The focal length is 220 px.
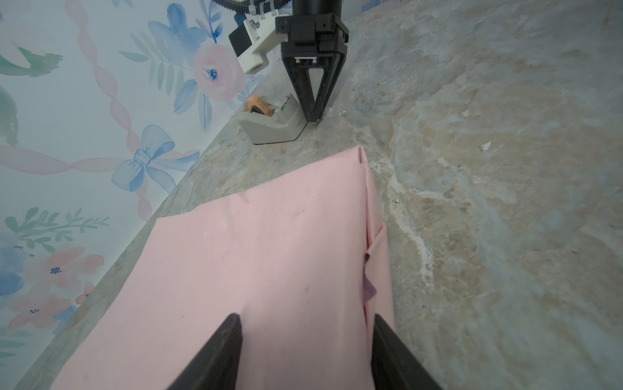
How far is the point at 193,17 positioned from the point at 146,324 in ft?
2.058

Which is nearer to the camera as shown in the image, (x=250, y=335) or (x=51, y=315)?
(x=250, y=335)

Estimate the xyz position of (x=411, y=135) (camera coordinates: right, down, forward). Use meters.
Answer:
(0.103, -0.059, 0.215)

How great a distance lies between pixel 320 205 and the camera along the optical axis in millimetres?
107

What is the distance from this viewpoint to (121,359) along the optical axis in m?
0.127

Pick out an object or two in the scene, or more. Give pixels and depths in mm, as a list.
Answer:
- paper (252, 253): 120 mm
- tape dispenser (273, 128): 327 mm

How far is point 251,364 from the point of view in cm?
8.5

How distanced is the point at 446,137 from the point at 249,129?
0.286m

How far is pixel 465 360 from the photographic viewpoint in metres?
0.112

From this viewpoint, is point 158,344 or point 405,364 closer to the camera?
point 405,364

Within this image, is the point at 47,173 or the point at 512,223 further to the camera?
the point at 47,173

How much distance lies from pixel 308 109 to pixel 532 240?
252 millimetres

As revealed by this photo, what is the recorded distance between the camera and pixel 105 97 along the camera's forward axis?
42.6cm

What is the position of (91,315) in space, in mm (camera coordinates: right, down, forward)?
(-353, 177, 358)

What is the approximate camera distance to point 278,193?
132 millimetres

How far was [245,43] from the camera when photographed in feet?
0.898

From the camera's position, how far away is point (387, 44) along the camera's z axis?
344 mm

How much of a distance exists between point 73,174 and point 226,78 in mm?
382
